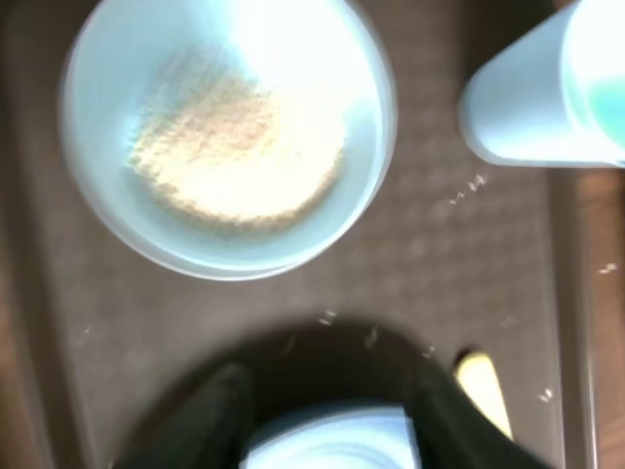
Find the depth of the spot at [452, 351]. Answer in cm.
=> 24.7
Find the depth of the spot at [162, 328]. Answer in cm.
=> 20.3
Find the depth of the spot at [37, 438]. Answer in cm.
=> 19.0
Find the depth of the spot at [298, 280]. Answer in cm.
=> 22.0
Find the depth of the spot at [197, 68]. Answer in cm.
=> 19.2
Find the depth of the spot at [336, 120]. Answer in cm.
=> 20.4
